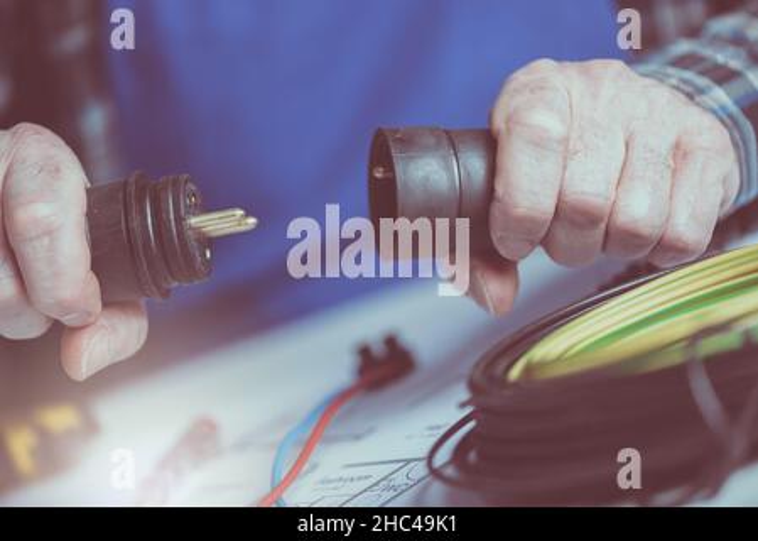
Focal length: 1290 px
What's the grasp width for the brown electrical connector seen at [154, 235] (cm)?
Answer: Around 3.8 centimeters, I'd say.
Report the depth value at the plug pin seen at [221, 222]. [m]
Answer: Roughly 0.397 meters from the viewpoint.
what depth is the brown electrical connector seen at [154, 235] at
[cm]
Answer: Depth: 39.1 centimeters.
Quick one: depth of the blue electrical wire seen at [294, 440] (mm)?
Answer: Roughly 453 millimeters from the viewpoint.
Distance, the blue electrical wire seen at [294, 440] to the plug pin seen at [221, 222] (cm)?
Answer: Around 9.5 centimeters.
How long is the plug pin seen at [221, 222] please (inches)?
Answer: Around 0.8 inches long.
